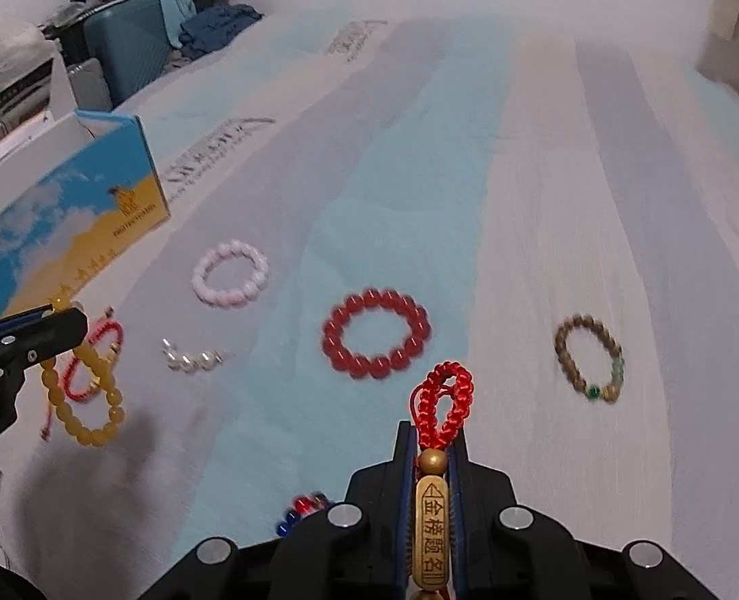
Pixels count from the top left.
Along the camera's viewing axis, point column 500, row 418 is 23.7 cm out.
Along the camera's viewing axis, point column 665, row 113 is 61.6 cm out.
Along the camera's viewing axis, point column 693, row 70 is 77.4 cm out.
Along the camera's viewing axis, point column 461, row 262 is 33.4 cm out.
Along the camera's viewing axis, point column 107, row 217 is 34.7 cm out.
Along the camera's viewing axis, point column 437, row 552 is 8.0 cm out.
